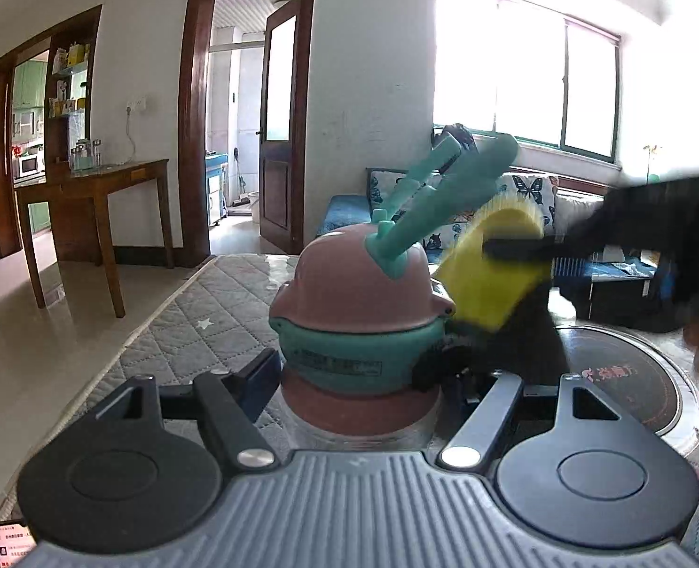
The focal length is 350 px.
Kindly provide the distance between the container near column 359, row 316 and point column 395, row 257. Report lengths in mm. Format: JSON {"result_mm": 20}
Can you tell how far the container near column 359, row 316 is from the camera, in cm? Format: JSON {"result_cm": 10.5}
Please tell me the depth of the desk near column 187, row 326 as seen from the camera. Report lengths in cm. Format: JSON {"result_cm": 39.1}
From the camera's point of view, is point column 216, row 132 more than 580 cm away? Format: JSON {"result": false}
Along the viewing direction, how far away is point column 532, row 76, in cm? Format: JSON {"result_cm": 237.4}
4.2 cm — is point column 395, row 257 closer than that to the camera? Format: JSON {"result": false}
